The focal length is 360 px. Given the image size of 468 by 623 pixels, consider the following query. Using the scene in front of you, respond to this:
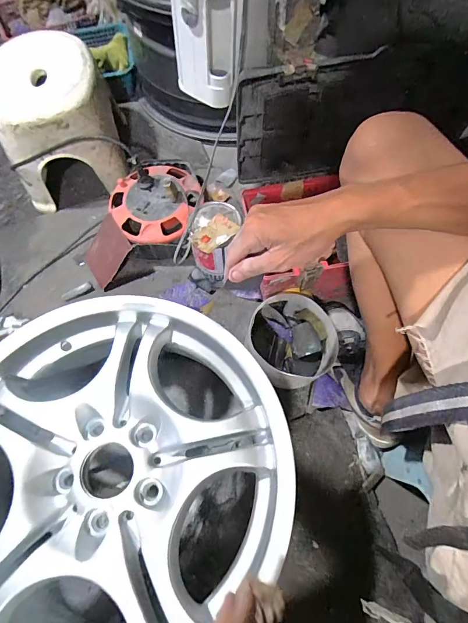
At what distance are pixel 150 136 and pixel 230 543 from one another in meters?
0.896

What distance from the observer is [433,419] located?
1.243 ft

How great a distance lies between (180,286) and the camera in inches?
29.56

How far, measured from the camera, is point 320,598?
563mm

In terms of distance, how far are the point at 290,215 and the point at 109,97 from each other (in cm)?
65.4

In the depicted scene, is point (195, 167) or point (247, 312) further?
point (195, 167)

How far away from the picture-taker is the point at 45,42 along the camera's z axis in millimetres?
693

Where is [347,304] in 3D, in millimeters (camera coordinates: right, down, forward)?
(239, -14, 750)

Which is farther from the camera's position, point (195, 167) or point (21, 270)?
point (195, 167)

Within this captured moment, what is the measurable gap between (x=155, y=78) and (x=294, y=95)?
44.7 cm

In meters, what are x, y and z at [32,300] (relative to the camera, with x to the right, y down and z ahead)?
(-0.419, -0.024, 0.740)

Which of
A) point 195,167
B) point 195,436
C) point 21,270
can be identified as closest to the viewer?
point 195,436

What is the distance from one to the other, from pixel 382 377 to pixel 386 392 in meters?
0.029

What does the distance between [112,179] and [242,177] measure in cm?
31.2

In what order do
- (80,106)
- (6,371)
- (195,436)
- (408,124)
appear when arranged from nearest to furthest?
(408,124)
(195,436)
(6,371)
(80,106)

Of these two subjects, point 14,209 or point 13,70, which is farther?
point 14,209

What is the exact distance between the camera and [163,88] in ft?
2.683

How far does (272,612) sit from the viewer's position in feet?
1.068

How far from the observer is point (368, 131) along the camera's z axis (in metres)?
0.387

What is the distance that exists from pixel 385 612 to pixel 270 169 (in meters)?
0.646

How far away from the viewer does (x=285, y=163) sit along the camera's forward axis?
0.647 meters

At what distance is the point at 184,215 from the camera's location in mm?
712

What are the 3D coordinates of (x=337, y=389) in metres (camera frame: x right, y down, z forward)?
(0.195, 0.146, 0.668)
